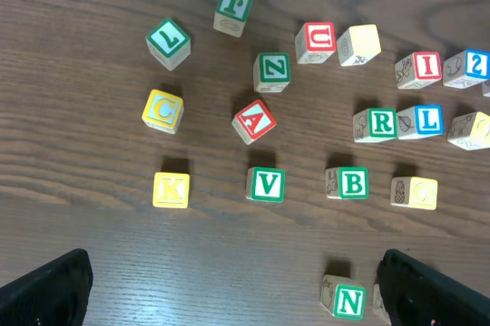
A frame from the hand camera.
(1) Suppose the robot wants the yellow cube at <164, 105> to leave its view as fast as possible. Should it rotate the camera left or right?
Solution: right
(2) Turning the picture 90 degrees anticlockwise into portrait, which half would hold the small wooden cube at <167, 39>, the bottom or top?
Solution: bottom
